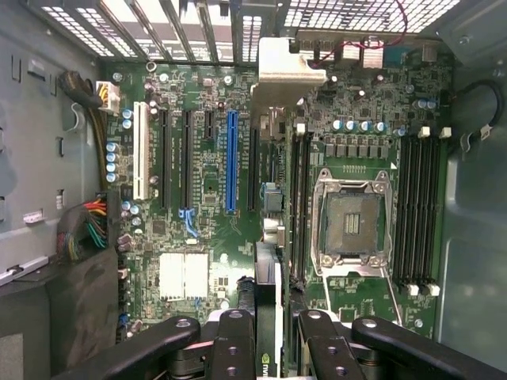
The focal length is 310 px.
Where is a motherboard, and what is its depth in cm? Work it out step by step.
Location: (207, 190)
Edges: (124, 201), (442, 195)
Size in pixels = sqrt((442 - 124)**2 + (201 - 195)**2) = 318 px
True size ~ 30.2 cm
Distance from the camera = focal length * true size / size in pixels = 310 * 30.2 / 318 = 29.4 cm
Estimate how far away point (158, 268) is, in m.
0.295
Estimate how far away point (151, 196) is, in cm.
29.0
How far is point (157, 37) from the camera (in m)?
0.231
